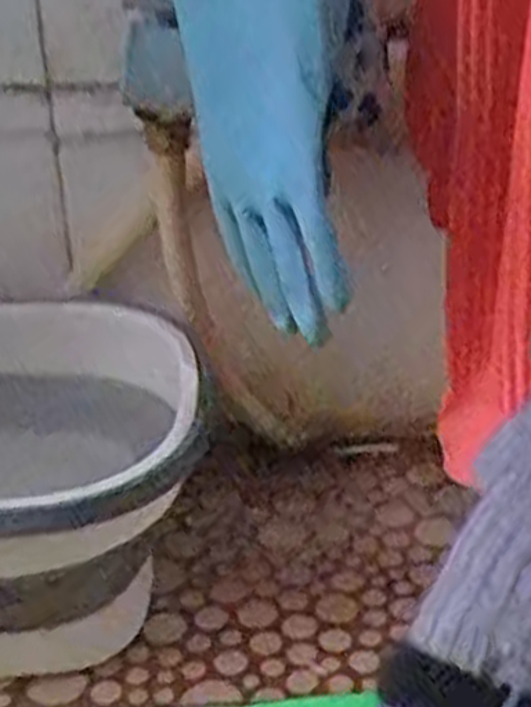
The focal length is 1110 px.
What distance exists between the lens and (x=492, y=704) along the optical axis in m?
0.301

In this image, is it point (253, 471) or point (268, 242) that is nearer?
point (268, 242)

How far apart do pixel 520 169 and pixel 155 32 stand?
0.785 feet

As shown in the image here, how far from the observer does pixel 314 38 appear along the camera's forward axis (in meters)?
0.544

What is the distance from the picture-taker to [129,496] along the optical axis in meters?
0.595

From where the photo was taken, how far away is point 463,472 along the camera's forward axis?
66.1 cm

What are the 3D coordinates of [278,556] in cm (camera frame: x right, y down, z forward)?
(0.9, 14.9, 80.1)

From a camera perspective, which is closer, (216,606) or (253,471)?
(216,606)

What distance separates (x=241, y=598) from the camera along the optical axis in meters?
0.754

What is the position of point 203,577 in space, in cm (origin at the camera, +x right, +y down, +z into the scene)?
(-4.4, 15.9, 78.1)

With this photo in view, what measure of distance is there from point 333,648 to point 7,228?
37.7cm

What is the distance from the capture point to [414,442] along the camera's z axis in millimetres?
921

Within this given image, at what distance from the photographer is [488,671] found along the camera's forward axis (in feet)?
1.002

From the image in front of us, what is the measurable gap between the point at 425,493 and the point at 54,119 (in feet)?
1.277

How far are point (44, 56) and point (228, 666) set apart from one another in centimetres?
43.3

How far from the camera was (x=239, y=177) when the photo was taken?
57.4cm

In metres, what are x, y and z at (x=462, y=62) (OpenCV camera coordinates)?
(0.101, -0.147, 0.575)

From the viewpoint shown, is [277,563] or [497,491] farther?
[277,563]

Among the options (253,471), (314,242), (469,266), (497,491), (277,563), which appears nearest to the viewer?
(497,491)

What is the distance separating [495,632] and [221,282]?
21.43 inches

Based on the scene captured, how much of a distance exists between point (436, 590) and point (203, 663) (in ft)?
1.332

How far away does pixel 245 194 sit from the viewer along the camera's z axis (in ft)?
1.895

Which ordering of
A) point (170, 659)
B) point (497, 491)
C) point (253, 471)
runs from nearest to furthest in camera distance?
point (497, 491) → point (170, 659) → point (253, 471)
